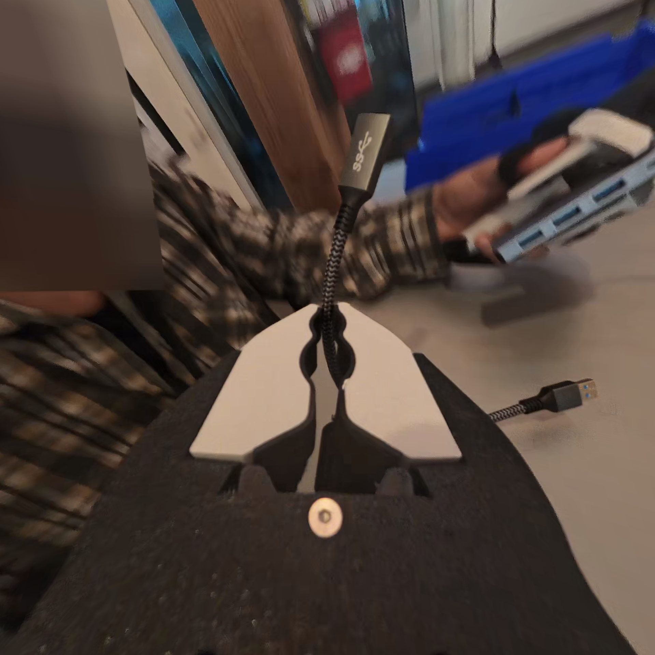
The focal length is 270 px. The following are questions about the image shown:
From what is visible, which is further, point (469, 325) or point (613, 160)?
point (469, 325)

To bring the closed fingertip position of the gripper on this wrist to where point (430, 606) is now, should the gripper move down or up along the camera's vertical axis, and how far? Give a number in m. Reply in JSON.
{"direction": "down", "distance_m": 0.050}

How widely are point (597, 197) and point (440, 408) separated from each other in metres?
0.17

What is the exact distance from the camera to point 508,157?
20.7cm

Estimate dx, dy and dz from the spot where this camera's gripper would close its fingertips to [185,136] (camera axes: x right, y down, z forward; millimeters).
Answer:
(-979, -1308, 1754)

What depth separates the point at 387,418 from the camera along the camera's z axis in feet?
0.24

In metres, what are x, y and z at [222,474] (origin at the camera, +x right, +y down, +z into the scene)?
(-0.023, 0.032, 0.059)

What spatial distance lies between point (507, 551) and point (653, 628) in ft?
0.64

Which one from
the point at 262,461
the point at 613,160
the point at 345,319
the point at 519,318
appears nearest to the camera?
the point at 262,461

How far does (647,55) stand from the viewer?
34.6cm

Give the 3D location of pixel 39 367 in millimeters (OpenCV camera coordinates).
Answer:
(-239, 33, 229)

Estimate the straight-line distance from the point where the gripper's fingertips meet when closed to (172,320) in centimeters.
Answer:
24.0

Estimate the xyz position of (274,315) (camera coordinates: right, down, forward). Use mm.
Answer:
(-88, -20, 452)

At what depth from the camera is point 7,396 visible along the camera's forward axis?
0.21 meters

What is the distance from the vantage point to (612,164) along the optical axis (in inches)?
6.23

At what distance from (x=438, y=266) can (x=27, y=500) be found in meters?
0.42

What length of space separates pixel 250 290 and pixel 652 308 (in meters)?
0.43

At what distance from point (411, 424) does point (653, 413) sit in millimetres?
235

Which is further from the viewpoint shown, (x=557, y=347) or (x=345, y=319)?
(x=557, y=347)

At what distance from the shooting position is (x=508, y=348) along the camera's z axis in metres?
0.26

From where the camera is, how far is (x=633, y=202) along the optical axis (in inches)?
6.38

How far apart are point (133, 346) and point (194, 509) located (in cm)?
29.1

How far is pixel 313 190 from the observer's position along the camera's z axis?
0.77 metres

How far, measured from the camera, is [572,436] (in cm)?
19.6

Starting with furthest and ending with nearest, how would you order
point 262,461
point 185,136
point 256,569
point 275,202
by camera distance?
point 275,202, point 185,136, point 262,461, point 256,569

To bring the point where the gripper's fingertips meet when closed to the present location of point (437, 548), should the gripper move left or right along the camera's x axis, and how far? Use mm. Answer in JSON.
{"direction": "right", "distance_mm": 18}
